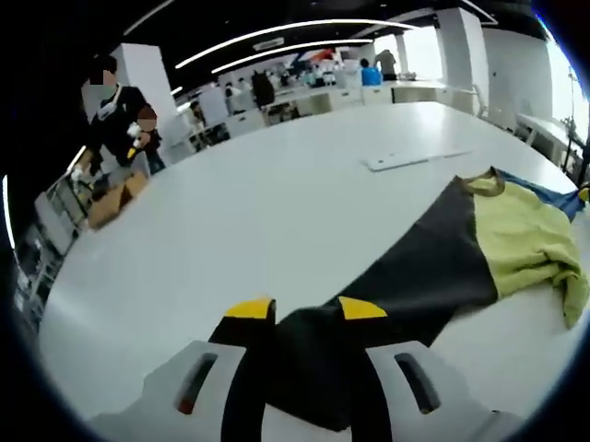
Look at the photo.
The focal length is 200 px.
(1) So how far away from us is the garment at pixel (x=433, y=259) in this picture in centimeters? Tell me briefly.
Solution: 17.0 cm or so.
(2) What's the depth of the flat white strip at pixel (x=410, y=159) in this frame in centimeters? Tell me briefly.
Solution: Roughly 33.5 cm.
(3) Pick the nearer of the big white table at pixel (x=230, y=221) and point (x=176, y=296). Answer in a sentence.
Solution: The closer one is point (x=176, y=296).
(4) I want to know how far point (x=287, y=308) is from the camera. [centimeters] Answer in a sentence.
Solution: Its depth is about 17.7 cm.
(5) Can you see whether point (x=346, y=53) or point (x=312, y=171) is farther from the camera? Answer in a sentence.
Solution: Point (x=346, y=53) sits farther back.
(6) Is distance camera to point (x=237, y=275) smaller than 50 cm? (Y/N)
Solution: Y
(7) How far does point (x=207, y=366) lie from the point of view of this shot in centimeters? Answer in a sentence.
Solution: It's 5.1 cm away.
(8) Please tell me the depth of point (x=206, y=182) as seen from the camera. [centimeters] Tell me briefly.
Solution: About 48.1 cm.
